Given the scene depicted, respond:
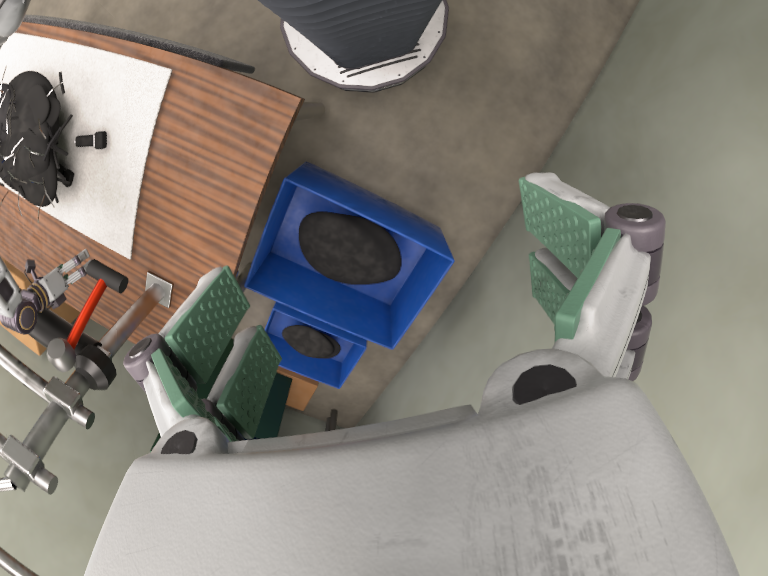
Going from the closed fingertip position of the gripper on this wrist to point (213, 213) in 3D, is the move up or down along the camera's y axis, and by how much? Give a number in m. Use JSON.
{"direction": "up", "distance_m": 0.192}

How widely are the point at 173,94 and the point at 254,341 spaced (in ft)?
2.80

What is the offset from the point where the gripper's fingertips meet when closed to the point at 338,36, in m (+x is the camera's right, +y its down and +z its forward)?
(-0.083, -0.457, 0.376)

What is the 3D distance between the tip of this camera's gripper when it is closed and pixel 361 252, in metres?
1.31

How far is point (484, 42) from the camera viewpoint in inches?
45.24

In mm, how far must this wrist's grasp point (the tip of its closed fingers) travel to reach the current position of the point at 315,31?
555

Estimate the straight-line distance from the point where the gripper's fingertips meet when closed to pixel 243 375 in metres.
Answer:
0.06

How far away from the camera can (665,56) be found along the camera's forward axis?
2.510ft

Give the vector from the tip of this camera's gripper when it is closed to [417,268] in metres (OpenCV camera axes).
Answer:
(0.160, -0.090, 1.502)

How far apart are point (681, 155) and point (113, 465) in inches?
107.82

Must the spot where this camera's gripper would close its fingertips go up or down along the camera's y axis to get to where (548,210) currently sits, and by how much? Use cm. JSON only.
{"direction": "up", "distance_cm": 2.0}

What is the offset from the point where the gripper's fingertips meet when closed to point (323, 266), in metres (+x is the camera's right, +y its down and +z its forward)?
(-0.266, -0.091, 1.359)

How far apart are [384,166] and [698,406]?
1.41 metres

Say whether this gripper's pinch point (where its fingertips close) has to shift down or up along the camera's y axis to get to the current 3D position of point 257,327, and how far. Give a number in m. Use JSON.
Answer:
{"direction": "down", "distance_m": 0.020}

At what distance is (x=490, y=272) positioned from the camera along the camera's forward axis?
1.53 metres

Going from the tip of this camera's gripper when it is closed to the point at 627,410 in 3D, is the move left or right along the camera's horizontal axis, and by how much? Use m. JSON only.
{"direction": "right", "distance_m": 0.026}

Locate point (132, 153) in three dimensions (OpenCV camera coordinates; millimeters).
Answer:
(-675, -361, 695)

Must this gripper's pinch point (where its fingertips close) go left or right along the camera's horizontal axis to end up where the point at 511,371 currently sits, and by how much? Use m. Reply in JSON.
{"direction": "right", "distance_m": 0.016}

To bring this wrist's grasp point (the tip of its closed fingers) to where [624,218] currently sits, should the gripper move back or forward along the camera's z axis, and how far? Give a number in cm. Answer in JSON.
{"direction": "back", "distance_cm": 6.6}

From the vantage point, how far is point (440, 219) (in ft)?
5.15
